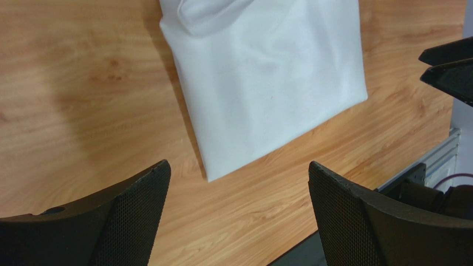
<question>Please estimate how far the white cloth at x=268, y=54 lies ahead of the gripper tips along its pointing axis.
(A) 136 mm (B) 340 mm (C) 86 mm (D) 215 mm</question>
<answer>(A)</answer>
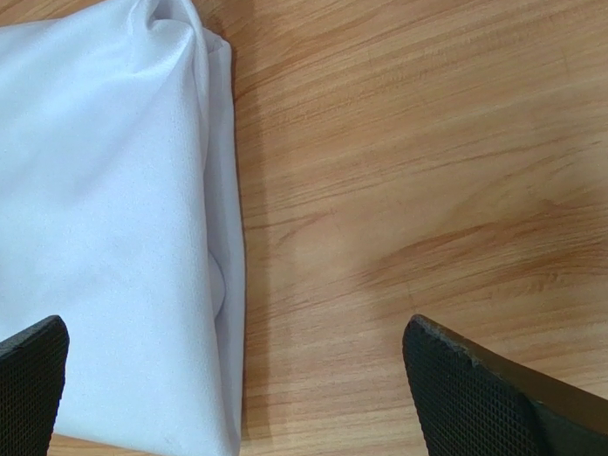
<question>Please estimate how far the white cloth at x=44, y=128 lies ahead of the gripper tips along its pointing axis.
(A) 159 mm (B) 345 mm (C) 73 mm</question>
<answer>(A)</answer>
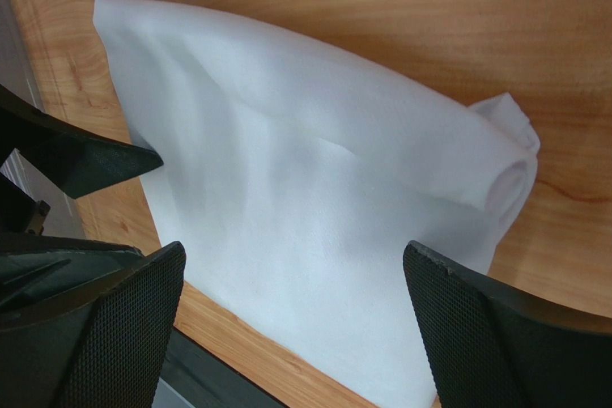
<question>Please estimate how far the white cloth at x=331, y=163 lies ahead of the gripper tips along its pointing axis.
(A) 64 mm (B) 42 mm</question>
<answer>(B)</answer>
